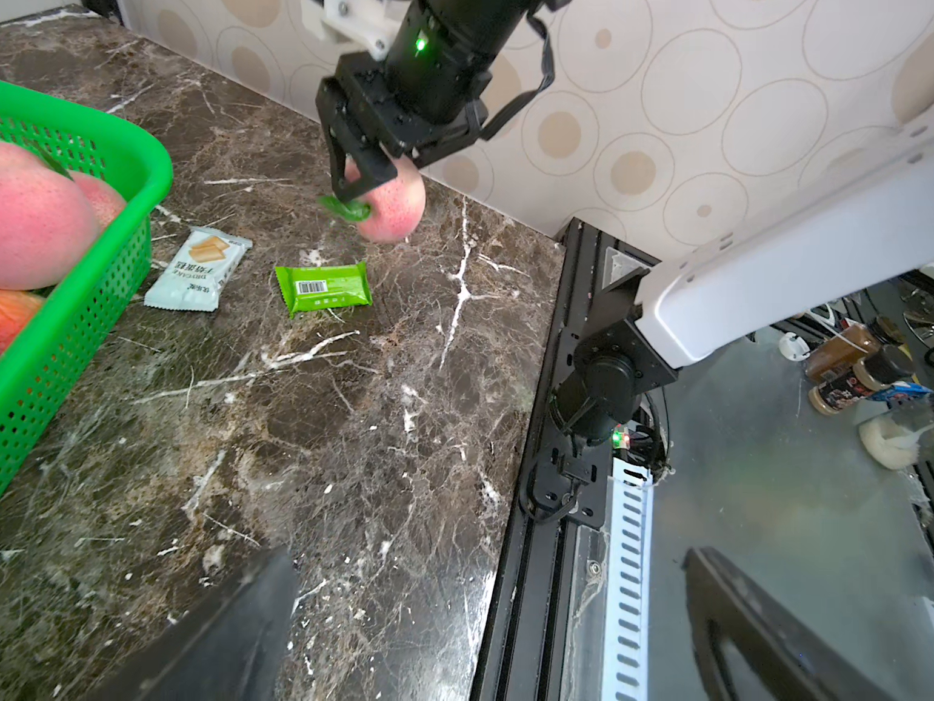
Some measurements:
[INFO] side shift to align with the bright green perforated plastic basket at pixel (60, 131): left by 32 cm
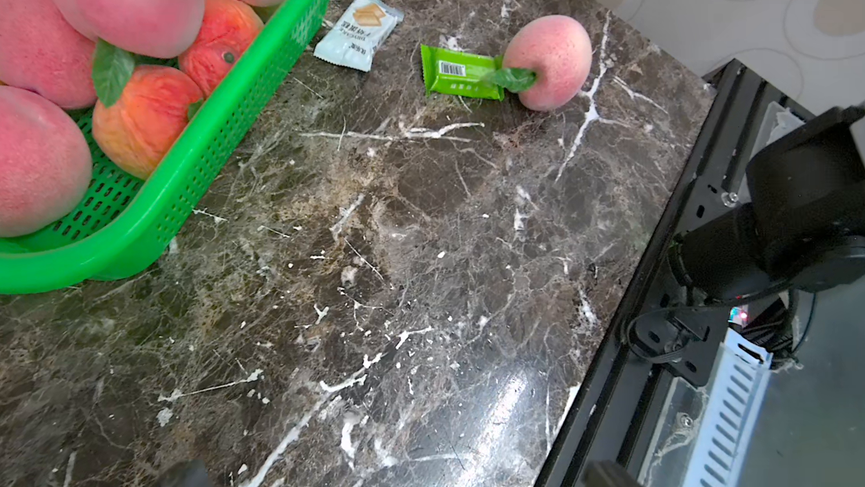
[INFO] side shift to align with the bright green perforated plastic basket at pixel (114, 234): left by 13 cm
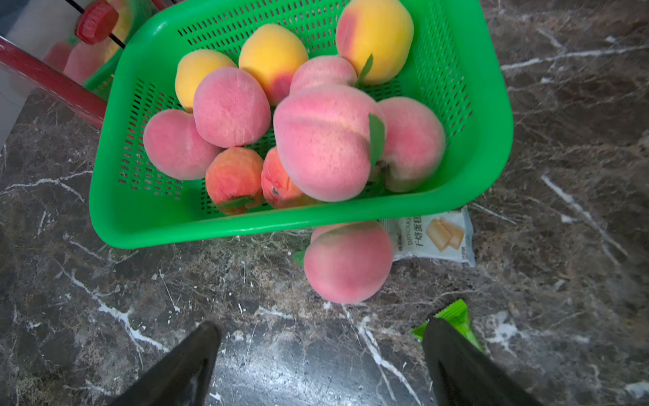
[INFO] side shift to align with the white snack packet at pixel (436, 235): right by 11 cm
